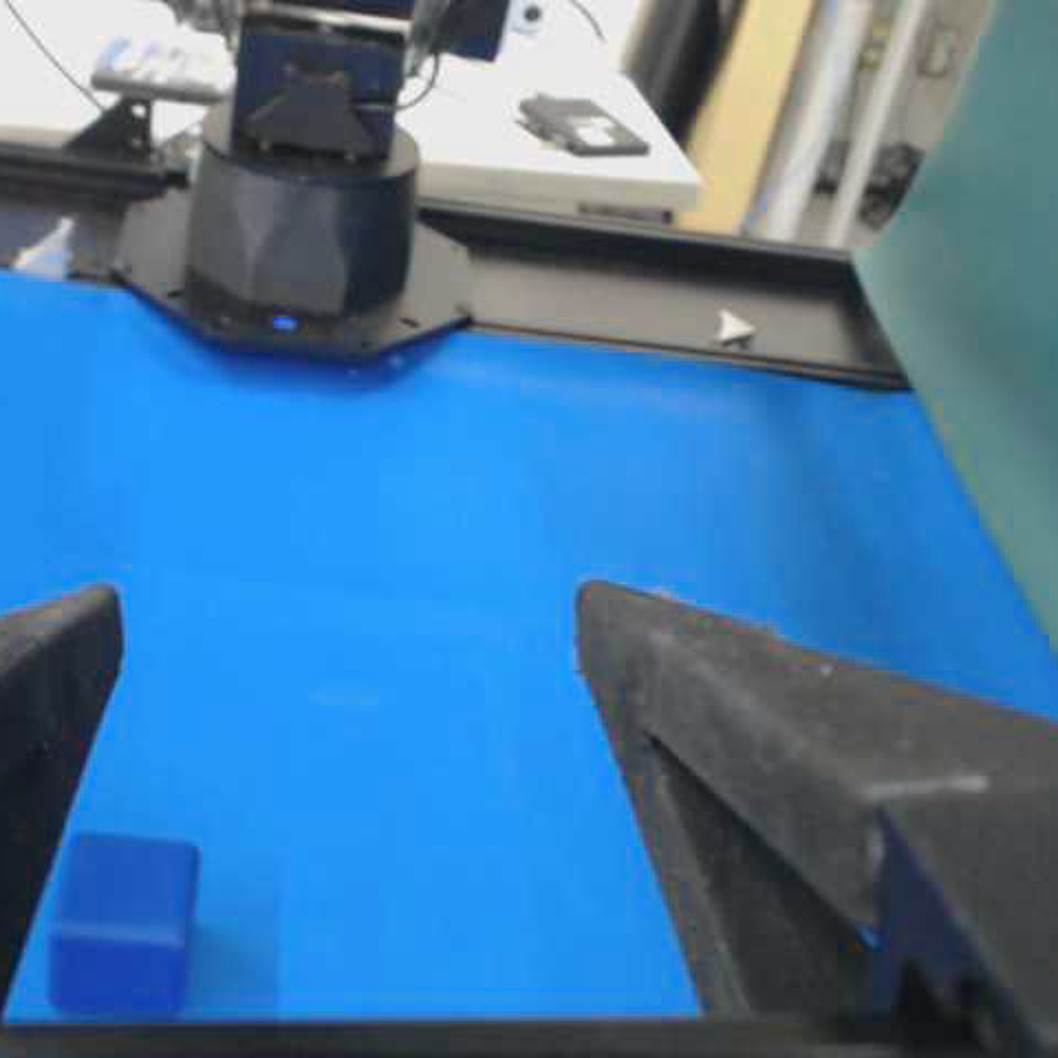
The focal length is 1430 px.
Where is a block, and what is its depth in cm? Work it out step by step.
Position in the image: (124, 922)
Edges: (57, 924), (191, 935)
Apparent size = √((191 - 57)² + (935 - 924)²) = 134 px
True size ≈ 3.7 cm
Depth = focal length × true size / apparent size = 1430 × 3.7 / 134 = 39.5 cm
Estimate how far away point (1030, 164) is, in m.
0.756
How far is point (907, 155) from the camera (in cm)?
284.6
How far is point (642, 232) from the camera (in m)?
0.919
